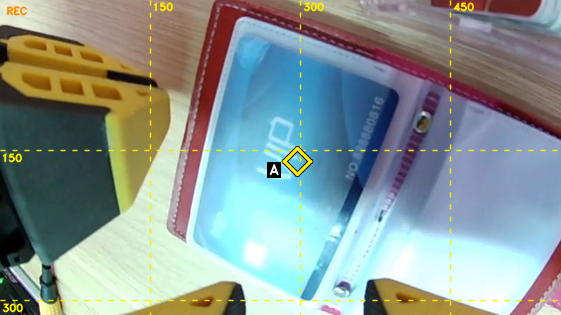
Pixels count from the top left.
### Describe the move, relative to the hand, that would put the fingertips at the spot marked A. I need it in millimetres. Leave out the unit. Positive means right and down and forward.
[-3, -16, +41]

